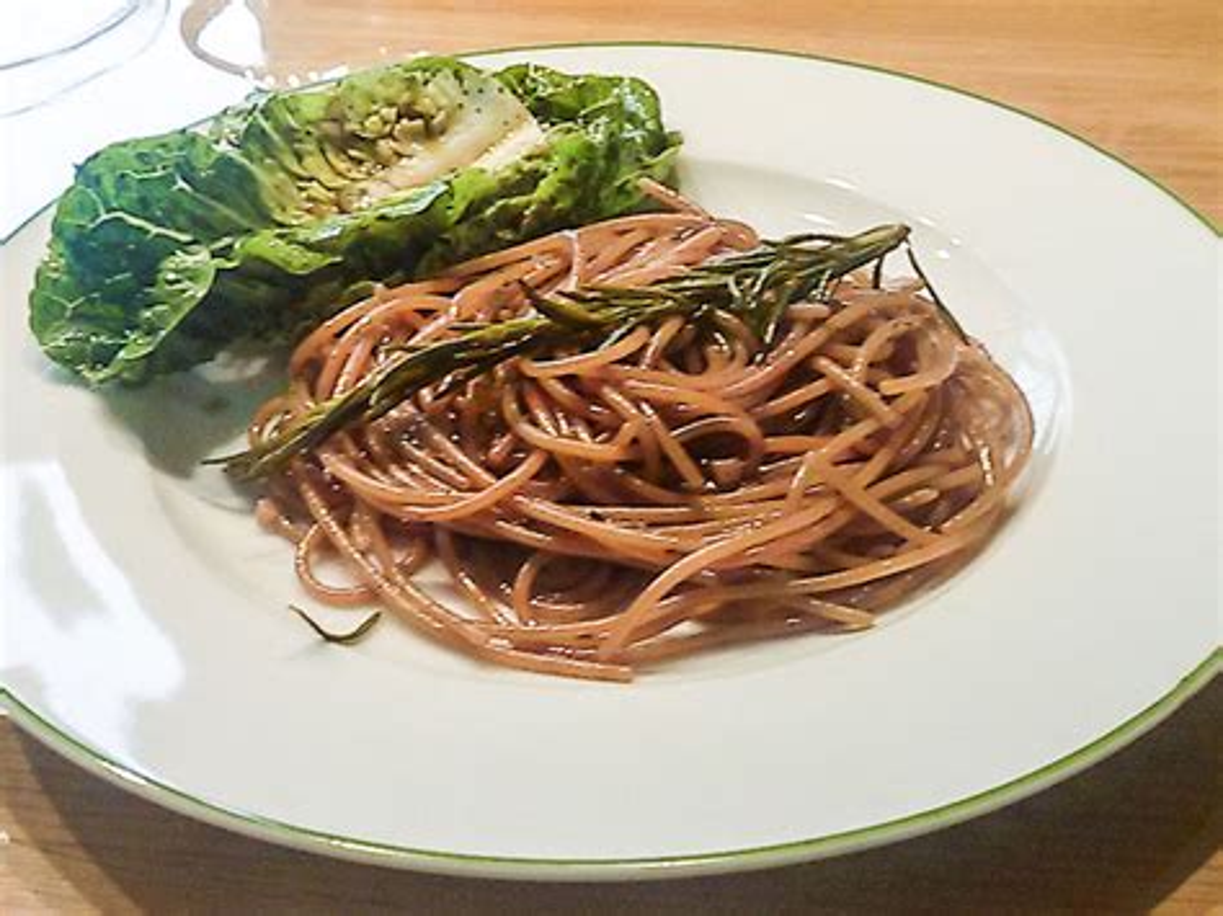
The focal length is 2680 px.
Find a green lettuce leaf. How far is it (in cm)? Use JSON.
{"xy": [328, 207], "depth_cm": 62.6}
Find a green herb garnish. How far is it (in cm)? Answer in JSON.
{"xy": [589, 328], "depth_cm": 55.0}
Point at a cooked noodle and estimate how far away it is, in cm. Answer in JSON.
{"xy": [646, 465], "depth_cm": 55.0}
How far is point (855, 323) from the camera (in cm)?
56.1
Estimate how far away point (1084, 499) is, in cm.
52.1
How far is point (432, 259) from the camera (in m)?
0.612
